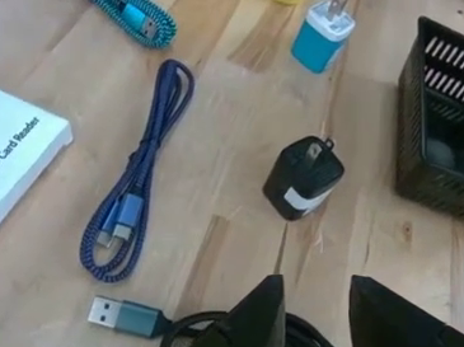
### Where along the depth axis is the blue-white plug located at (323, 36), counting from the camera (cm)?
Roughly 30.7 cm from the viewpoint.

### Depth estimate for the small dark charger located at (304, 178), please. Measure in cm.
23.1 cm or so.

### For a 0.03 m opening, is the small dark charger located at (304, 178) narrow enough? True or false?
false

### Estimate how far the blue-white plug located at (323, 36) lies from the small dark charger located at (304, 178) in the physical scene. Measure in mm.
They're about 139 mm apart.

